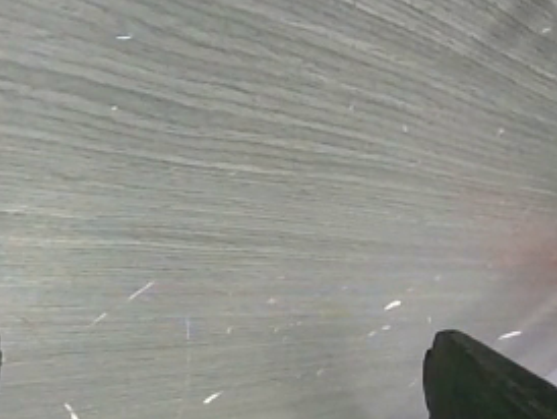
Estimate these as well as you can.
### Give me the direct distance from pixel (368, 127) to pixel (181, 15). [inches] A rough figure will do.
Straight line: 4in.

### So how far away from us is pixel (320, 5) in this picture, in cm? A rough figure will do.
Roughly 21cm.

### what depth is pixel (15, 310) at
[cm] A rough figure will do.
Close to 24cm.

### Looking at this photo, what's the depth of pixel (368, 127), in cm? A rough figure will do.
The depth is 27cm.

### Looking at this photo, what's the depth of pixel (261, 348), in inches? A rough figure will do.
The depth is 15in.

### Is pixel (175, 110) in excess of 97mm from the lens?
Yes.

